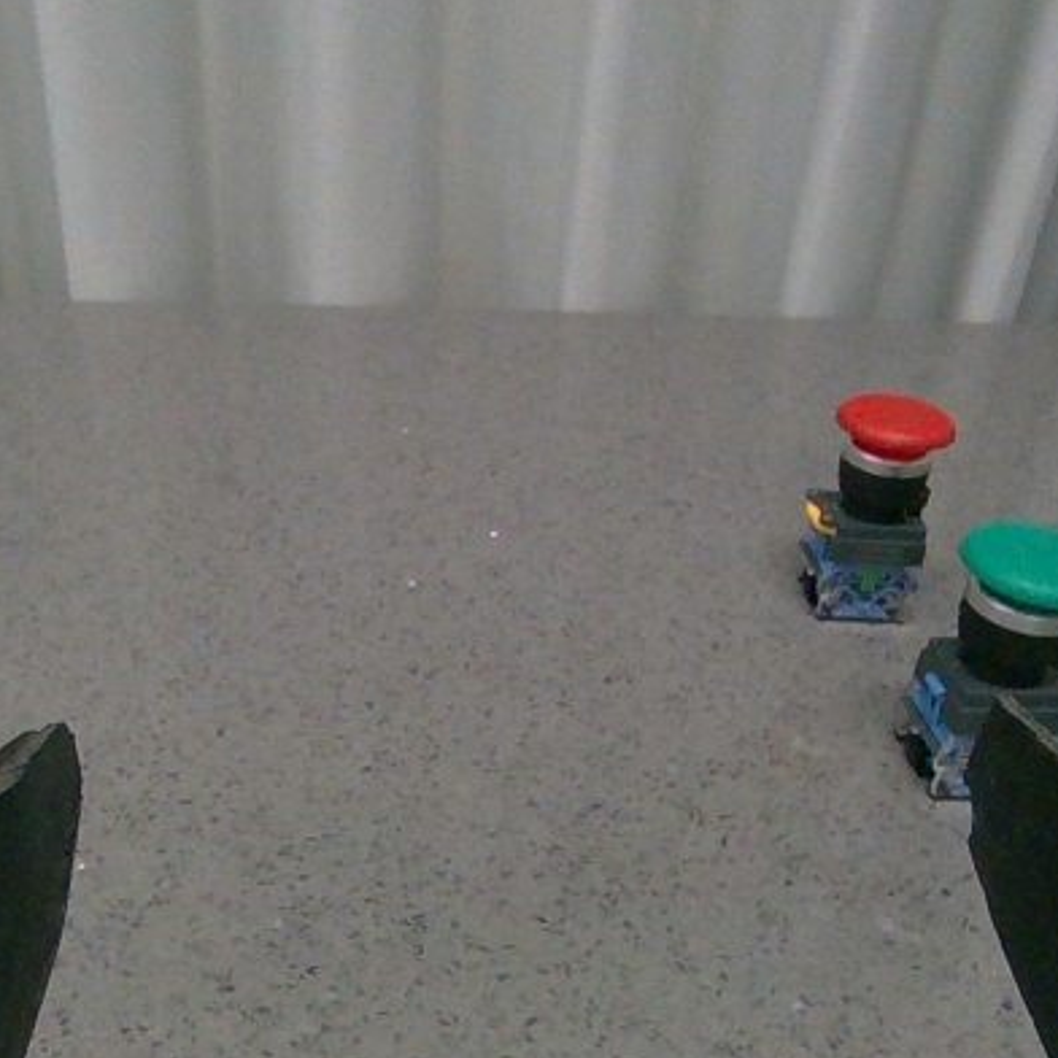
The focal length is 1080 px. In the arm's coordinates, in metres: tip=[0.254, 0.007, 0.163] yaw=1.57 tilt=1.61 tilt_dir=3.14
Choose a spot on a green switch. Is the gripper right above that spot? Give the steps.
Green switch: pixel (1018, 649)
Going straight down, the gripper lands: below the image
Offset right in the image ~ 0.157 m
Offset up in the image ~ 0.155 m
Image right, in the arm's axes = (cos(yaw), sin(yaw)) = (cos(1.57), sin(1.57)) = (0.001, 1.000)
Image up, in the arm's axes = (-sin(yaw), cos(yaw)) = (-1.000, 0.001)
Move = offset right * image right + offset up * image up = 0.157 * (0.001, 1.000) + 0.155 * (-1.000, 0.001) = (-0.155, 0.157) m
Target = tip + move = (0.254, 0.007) + (-0.155, 0.157) = (0.099, 0.164) m
Distance to move = sqrt((-0.155)**2 + 0.157**2) = 0.221 m
Lined up (within 0.02 m)? 0.221 >= 0.02, so no
